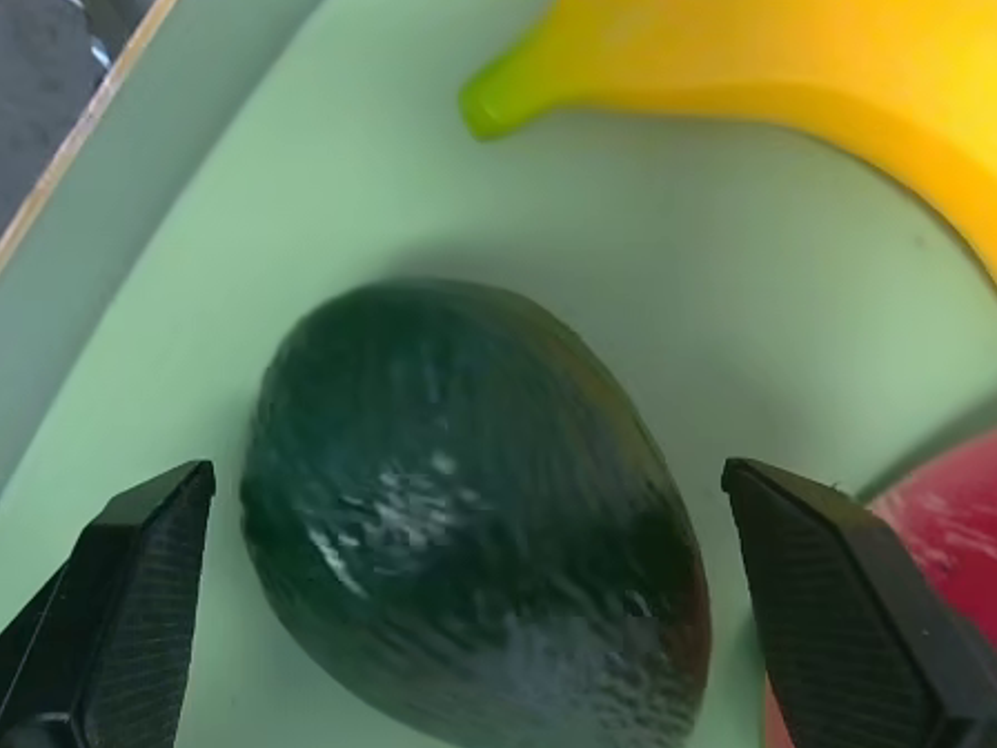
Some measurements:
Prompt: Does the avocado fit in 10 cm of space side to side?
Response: Yes

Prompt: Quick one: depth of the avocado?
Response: ~10.9 cm

